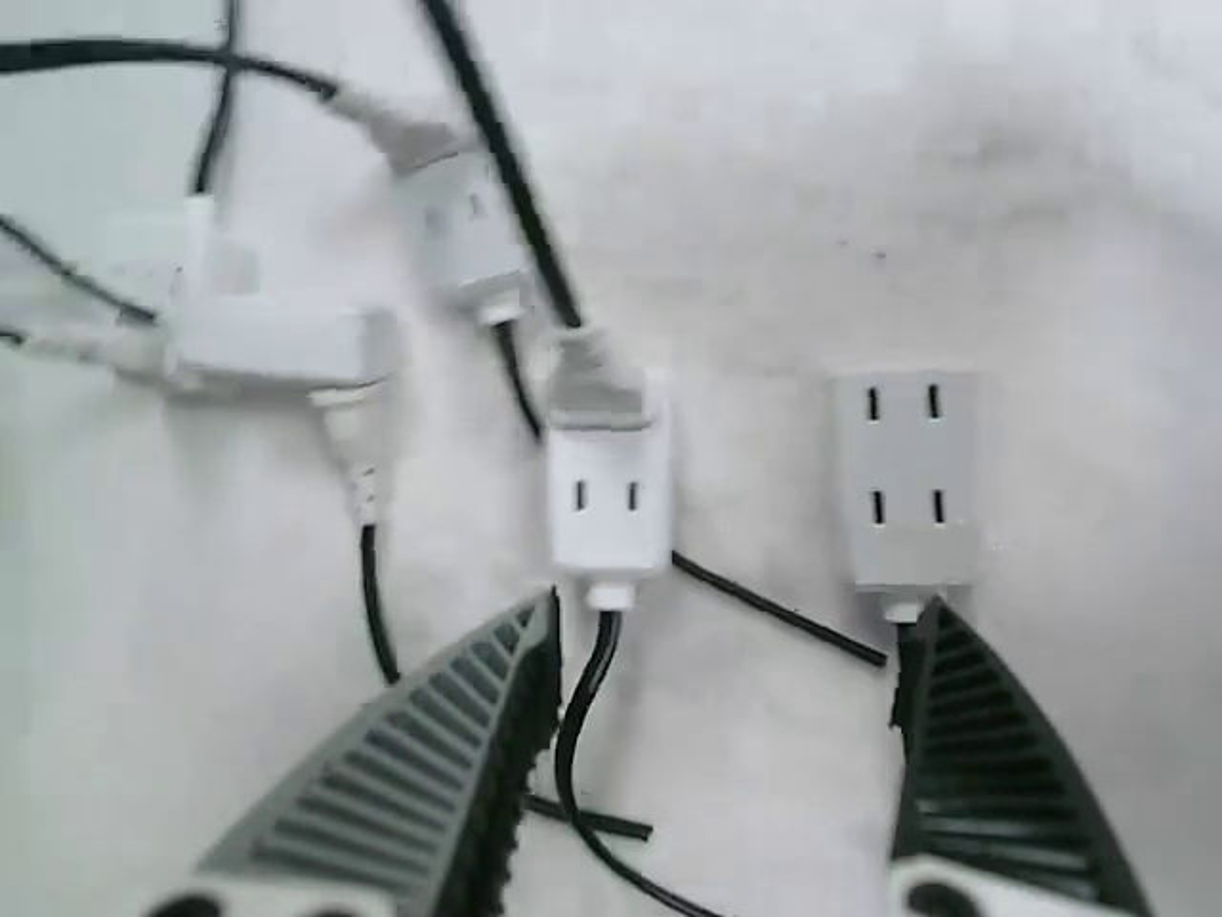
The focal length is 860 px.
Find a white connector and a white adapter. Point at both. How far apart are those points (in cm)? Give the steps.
White connector: pixel (608, 434), depth ≈ 19.4 cm
White adapter: pixel (905, 425), depth ≈ 20.2 cm
Offset across the image ≈ 7.0 cm
Depth offset = 20.2 − 19.4 = 0.8 cm
Total distance = √(offset across the image² + depth offset²) = √(7.0² + 0.8²) = 7.0 cm
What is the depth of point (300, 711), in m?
0.250
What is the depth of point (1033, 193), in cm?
19.3
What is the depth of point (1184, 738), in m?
0.185
